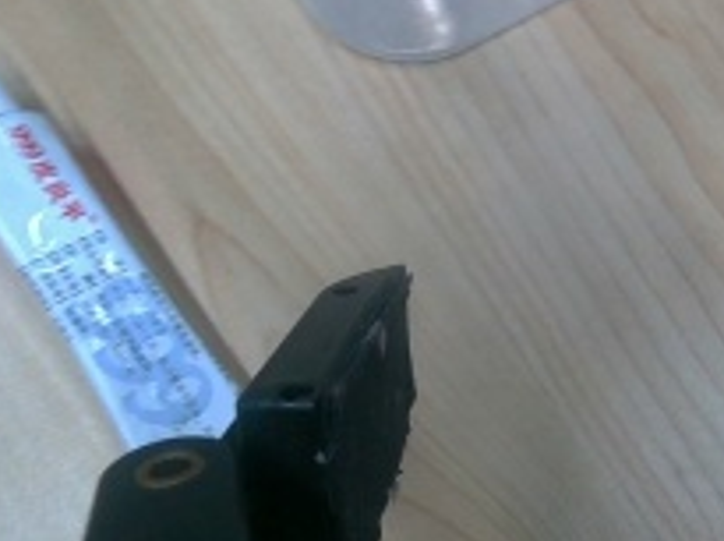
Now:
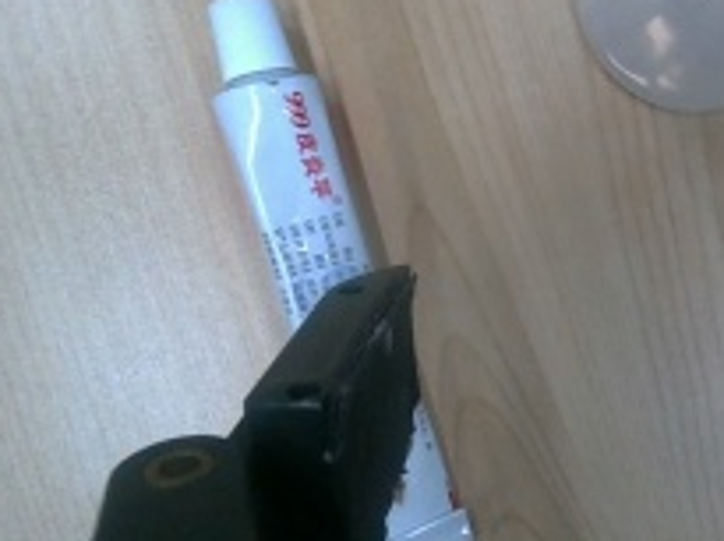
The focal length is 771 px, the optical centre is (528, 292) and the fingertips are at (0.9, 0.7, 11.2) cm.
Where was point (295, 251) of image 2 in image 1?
[59, 276]
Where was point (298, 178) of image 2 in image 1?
[43, 206]
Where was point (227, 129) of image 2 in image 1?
out of view
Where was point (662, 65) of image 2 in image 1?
[402, 26]
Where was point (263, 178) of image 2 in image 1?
[5, 213]
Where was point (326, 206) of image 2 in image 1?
[82, 227]
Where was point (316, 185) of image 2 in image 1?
[66, 209]
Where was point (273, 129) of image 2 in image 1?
[3, 164]
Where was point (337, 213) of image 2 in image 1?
[96, 231]
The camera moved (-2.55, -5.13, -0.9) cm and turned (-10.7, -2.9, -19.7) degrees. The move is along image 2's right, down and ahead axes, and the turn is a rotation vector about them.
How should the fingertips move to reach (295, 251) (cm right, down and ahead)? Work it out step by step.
Match in image 1: (59, 276)
Lens distortion: small
With the camera's turn undone = (59, 276) rotated by (10.7, 2.9, 19.7) degrees = (150, -19)
Disparity in y = -19 − 251 = -270 px
Pixels from centre = -19 − 292 = -311 px
Depth = (focal length × move down − pixels from centre × move ahead) ÷ disparity = (771 × (-5.13) − (-311) × (-0.9)) ÷ (-270) = (-3955.23 − 279.9) ÷ (-270) = -4235.13 ÷ (-270) = 15.7 cm
Right of the camera = (x − centre x) × depth ÷ focal length = (295 − 528) × 15.7 ÷ 771 = -4.7 cm
Down from the camera = (y − centre y) × depth ÷ focal length = (251 − 292) × 15.7 ÷ 771 = -0.8 cm
Offset = (right, down, depth) − fingertips = (-4.7, -0.8, 15.7) − (0.9, 0.7, 11.2) = (-5.6, -1.5, 4.5) cm
Between the fingers? no
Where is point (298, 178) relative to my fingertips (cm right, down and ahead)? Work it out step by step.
Match in image 1: (43, 206)
Lens distortion: small
With the camera's turn undone = (43, 206) rotated by (10.7, 2.9, 19.7) degrees = (152, -97)
Disparity in y = -97 − 178 = -275 px
Pixels from centre = -97 − 292 = -389 px
Depth = (focal length × move down − pixels from centre × move ahead) ÷ disparity = (771 × (-5.13) − (-389) × (-0.9)) ÷ (-275) = (-3955.23 − 350.1) ÷ (-275) = -4305.33 ÷ (-275) = 15.7 cm
Right of the camera = (x − centre x) × depth ÷ focal length = (298 − 528) × 15.7 ÷ 771 = -4.7 cm
Down from the camera = (y − centre y) × depth ÷ focal length = (178 − 292) × 15.7 ÷ 771 = -2.3 cm
Offset = (right, down, depth) − fingertips = (-4.7, -2.3, 15.7) − (0.9, 0.7, 11.2) = (-5.6, -3.0, 4.5) cm
Between the fingers? no
